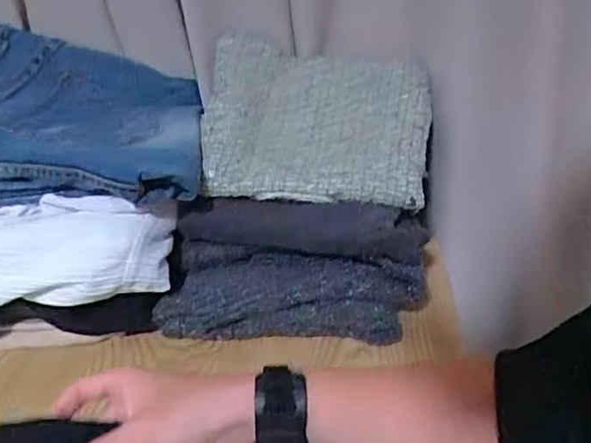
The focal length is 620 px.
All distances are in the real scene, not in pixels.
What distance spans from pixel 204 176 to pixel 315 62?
7.77 inches

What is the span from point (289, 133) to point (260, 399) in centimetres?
30.4

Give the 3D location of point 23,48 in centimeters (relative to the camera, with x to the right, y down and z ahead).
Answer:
(-27.3, -17.5, 62.6)

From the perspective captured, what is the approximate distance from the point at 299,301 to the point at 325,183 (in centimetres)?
11.4

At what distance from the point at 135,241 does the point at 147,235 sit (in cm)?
1.3

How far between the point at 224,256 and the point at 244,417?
0.722ft

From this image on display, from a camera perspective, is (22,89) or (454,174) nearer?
(22,89)

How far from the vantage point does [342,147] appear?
631 mm

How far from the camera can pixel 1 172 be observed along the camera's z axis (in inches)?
21.86

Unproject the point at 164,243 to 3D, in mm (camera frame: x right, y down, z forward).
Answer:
(-126, 21, 595)

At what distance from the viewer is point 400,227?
58.3 cm

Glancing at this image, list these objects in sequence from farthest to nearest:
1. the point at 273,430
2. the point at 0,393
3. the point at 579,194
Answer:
1. the point at 579,194
2. the point at 0,393
3. the point at 273,430

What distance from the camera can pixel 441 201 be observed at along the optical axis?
719 millimetres

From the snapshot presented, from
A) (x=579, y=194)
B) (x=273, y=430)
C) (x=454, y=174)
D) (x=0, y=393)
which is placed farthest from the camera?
(x=454, y=174)

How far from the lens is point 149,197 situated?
1.812 feet

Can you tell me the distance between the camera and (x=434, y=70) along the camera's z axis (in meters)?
0.634

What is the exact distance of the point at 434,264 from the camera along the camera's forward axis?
0.700 meters

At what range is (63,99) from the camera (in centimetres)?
63.4

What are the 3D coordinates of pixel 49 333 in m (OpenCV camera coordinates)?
(-0.241, 0.111, 0.611)

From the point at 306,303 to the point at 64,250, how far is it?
0.223 meters

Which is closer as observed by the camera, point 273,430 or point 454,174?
point 273,430

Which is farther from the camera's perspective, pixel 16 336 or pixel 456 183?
pixel 456 183

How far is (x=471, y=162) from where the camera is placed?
2.307 feet
